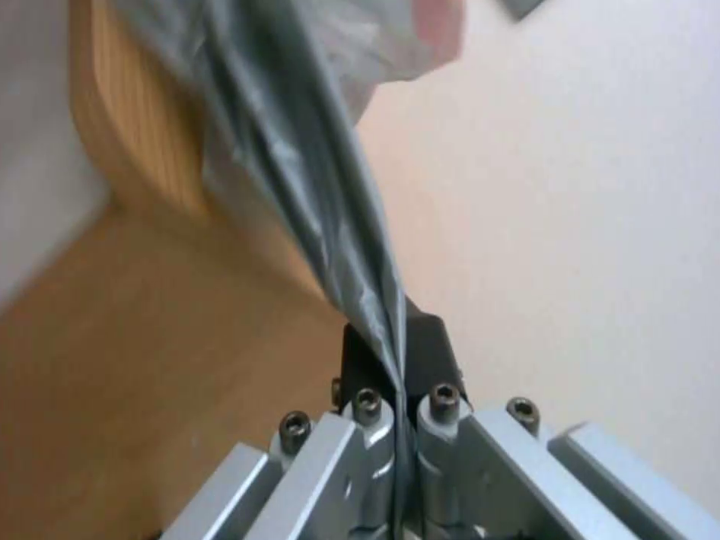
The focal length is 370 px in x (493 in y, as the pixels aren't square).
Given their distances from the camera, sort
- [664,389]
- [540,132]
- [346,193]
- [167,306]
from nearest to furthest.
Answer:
[346,193] < [167,306] < [664,389] < [540,132]

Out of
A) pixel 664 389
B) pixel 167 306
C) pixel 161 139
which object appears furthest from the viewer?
pixel 664 389

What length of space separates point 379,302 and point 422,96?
384 mm

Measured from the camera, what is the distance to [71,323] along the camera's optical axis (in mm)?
152

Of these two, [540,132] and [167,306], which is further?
[540,132]

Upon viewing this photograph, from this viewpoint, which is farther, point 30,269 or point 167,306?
point 167,306

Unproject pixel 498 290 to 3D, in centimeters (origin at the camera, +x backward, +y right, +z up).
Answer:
(-35.8, 13.5, -1.5)

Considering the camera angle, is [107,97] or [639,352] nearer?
[107,97]

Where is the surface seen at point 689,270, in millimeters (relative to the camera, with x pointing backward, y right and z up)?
(-301, 273, 0)

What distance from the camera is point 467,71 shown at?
0.430 m

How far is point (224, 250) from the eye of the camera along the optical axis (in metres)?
0.149

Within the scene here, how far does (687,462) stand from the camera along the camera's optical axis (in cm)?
27.3

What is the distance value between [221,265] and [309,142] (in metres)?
0.071

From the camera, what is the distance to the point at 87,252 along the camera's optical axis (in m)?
0.135

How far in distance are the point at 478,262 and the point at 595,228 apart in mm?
106

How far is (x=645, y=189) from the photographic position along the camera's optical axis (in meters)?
0.328

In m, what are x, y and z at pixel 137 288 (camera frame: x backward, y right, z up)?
(-0.152, -0.092, -0.006)

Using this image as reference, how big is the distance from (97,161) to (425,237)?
327 millimetres

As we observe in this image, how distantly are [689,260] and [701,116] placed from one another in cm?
10.2

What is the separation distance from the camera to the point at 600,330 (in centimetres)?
31.6

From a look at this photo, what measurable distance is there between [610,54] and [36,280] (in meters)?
0.469

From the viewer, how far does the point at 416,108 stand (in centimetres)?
44.6

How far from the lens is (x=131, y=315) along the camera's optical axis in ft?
0.523
